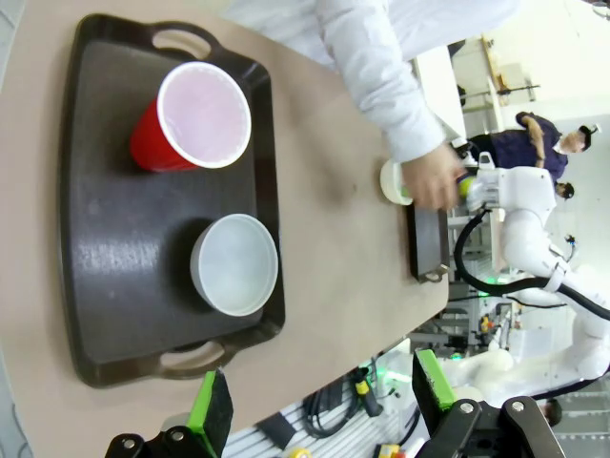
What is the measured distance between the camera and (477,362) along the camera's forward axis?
900 mm

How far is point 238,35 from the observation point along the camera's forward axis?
1.540 ft

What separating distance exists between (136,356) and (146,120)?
9.82 inches

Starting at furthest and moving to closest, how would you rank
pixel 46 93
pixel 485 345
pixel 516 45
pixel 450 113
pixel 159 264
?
pixel 516 45 > pixel 485 345 > pixel 450 113 > pixel 159 264 > pixel 46 93

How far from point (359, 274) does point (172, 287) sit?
0.429 meters

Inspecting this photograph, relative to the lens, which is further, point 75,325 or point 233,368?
point 233,368

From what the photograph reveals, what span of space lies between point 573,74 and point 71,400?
547.0 centimetres

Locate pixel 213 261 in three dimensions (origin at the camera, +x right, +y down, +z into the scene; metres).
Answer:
(-0.103, 0.031, 0.412)

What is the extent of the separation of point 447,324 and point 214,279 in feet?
10.065

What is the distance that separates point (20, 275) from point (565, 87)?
5.379 m

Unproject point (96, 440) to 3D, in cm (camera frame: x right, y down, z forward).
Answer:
(-22.0, 22.3, 28.6)

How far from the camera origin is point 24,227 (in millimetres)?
251

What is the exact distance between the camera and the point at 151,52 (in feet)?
1.169

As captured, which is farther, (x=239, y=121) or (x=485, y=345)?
(x=485, y=345)

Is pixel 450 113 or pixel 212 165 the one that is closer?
pixel 212 165

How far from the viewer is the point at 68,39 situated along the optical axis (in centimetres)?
27.1

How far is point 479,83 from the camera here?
419.0 cm

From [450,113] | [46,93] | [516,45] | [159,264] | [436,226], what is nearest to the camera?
[46,93]

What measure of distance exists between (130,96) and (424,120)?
402 mm

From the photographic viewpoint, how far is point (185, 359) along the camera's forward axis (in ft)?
1.309

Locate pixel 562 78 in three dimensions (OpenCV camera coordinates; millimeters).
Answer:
(3604, -2142, 3343)

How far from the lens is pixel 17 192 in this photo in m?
0.245

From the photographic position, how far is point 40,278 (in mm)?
264
